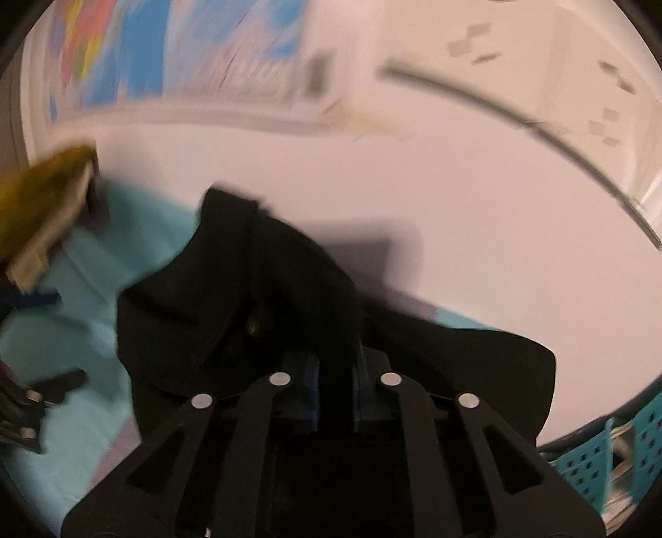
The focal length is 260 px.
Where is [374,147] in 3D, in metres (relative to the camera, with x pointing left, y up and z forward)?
(-0.025, 0.072, 0.132)

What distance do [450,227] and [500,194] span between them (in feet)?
0.126

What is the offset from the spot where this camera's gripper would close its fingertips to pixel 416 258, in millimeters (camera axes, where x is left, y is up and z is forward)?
(-58, 47, 38)

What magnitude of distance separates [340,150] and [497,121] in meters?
0.094

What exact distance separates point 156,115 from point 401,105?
0.723 ft

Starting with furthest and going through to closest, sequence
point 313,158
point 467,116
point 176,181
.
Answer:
point 176,181 > point 313,158 > point 467,116

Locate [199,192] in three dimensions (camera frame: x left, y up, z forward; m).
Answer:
(0.121, 0.076, 0.206)

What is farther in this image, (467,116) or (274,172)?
(274,172)

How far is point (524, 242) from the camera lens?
126 millimetres

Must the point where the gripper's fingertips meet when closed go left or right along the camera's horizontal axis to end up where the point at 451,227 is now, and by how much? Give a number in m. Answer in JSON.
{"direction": "right", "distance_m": 0.074}

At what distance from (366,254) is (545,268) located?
0.433 feet

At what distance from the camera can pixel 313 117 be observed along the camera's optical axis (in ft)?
0.434

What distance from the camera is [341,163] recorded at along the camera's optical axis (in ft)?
0.479

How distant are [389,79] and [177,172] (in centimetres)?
20.5

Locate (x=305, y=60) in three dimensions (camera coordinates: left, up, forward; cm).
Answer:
(1.4, 12.3, 10.9)

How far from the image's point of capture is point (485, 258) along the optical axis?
0.145 meters

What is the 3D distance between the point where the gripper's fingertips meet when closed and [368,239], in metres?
0.079

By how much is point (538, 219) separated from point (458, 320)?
0.102m

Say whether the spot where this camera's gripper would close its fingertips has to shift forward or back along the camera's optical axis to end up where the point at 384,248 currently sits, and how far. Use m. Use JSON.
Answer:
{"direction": "forward", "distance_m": 0.043}

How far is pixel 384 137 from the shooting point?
126 mm

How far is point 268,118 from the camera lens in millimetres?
142

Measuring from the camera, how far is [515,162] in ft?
0.334

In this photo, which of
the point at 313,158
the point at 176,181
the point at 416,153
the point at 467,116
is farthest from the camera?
the point at 176,181

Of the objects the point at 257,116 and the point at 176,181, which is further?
the point at 176,181

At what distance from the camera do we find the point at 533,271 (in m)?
0.133

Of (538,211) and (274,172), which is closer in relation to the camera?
(538,211)

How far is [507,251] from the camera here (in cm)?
13.5
